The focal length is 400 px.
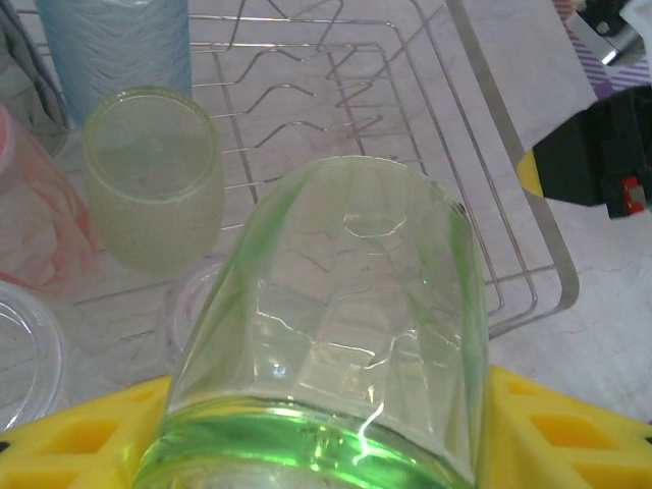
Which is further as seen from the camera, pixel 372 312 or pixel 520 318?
pixel 520 318

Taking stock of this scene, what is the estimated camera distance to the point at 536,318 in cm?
40.6

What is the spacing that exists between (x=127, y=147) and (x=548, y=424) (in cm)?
18.0

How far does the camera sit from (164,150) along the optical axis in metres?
0.180

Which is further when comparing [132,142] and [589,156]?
[589,156]

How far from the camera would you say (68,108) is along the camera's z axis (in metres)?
0.257

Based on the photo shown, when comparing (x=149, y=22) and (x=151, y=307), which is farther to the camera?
(x=151, y=307)

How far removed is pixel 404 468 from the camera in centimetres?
6.2

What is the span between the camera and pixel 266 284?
3.32 inches

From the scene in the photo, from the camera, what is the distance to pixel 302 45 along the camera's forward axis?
1.301 feet

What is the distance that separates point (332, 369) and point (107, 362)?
24.8 cm

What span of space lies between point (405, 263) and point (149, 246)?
163 millimetres

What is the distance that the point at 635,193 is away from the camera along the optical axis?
8.30 inches

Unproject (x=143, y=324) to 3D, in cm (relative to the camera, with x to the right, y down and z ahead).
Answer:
(-12.5, 5.5, 28.0)

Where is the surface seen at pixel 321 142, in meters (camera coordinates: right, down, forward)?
(0.001, -0.098, 0.376)

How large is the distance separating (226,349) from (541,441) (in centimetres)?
5.5

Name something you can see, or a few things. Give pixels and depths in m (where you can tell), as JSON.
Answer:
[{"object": "pale green cup", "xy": [152, 178], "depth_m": 0.174}, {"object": "pink cup", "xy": [36, 209]}]

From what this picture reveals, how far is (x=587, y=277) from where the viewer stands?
0.457 m
